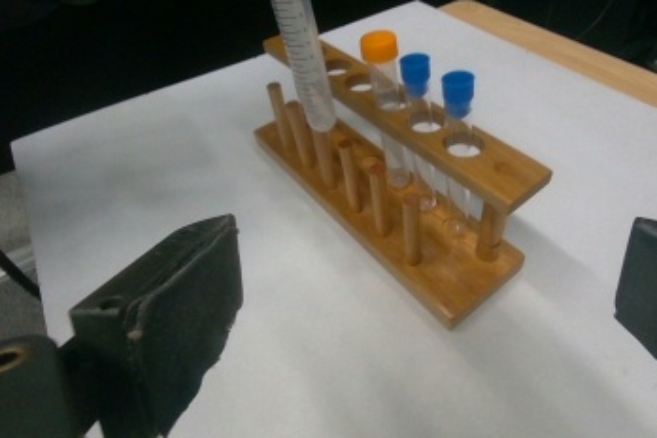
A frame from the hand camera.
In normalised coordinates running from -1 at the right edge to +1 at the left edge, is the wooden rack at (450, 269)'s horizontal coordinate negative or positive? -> negative
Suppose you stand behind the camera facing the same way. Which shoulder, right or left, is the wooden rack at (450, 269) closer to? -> right
